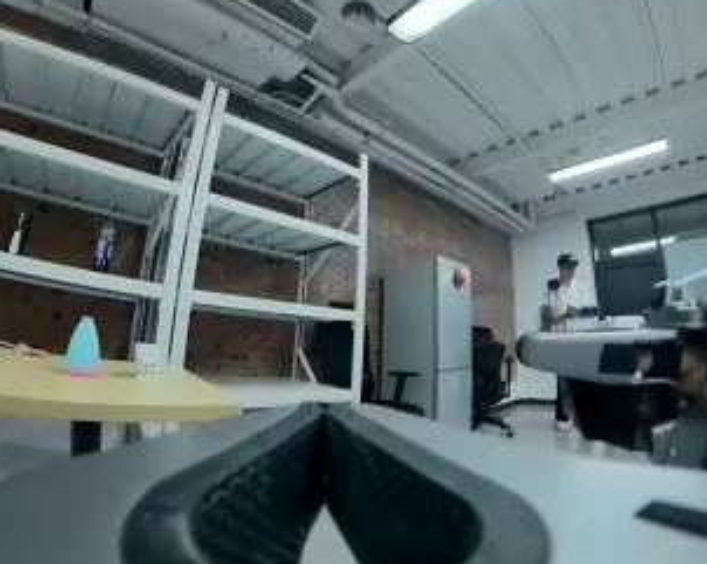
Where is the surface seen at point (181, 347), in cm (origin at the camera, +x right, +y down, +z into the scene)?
(-66.4, 26.9, 129.0)

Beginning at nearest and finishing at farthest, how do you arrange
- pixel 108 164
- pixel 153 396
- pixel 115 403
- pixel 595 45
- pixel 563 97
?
pixel 115 403 → pixel 153 396 → pixel 108 164 → pixel 595 45 → pixel 563 97

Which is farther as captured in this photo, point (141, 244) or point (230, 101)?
point (230, 101)

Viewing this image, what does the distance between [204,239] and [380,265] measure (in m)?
1.614

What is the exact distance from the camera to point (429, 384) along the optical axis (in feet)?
8.427

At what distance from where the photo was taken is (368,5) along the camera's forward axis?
1484 millimetres

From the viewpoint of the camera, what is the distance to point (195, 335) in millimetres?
1962

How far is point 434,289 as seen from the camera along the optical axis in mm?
2666

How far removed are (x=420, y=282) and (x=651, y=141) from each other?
2.741 metres

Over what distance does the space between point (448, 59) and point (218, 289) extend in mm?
2367

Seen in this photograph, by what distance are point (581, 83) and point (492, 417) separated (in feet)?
10.440

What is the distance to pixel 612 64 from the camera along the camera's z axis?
219.0 centimetres

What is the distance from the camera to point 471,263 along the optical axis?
4426mm

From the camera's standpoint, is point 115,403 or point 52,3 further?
point 52,3

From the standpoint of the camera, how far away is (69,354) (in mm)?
704

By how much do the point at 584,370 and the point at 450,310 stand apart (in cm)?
264.0

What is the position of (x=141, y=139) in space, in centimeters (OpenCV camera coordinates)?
(-119.6, -78.3, 167.9)

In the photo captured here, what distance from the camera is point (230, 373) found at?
6.883 feet

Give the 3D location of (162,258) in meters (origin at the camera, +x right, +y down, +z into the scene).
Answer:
(-1.051, -0.110, 1.789)

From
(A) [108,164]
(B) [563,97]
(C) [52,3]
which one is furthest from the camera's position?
(B) [563,97]

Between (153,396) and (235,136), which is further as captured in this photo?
(235,136)

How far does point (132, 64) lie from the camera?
5.739 feet

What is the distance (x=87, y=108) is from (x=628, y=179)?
19.833 feet
